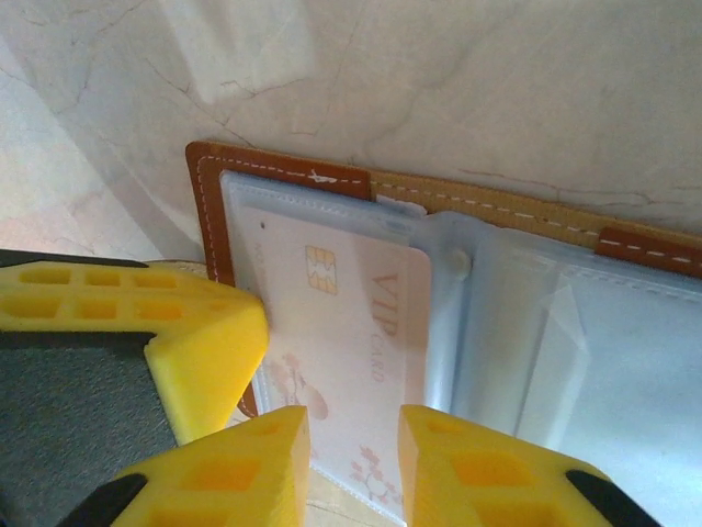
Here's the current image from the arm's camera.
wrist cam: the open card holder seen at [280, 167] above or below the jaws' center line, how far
0.048 m up.
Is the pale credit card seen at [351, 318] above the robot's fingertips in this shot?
Yes.
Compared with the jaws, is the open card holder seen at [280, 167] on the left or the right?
Left.
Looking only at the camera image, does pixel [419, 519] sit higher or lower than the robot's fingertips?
Lower.
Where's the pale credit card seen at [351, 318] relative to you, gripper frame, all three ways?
0.000 m to the left, 0.017 m up and 0.016 m forward.
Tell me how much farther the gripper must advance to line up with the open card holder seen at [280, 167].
0.034 m.
